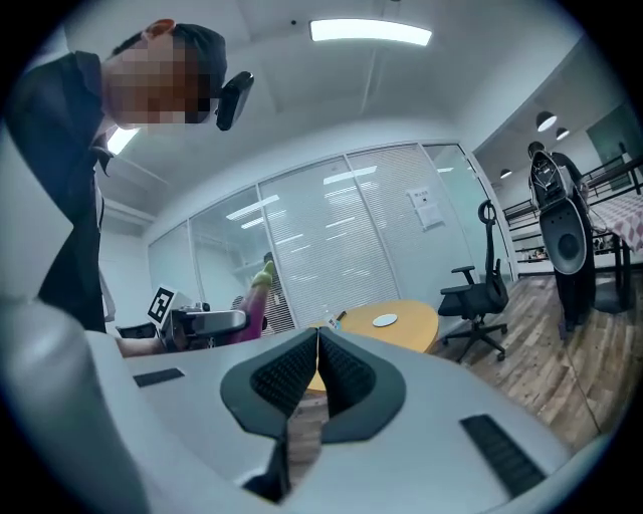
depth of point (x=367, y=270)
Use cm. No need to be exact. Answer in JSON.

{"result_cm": 146}

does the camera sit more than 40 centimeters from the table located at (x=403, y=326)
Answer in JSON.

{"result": true}

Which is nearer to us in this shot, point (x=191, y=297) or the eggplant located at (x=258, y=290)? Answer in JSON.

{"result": "eggplant located at (x=258, y=290)"}

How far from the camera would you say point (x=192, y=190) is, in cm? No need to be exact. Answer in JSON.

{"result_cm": 165}

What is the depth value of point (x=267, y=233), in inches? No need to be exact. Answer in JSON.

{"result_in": 61}

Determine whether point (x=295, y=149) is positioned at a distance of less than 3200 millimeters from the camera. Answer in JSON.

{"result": true}

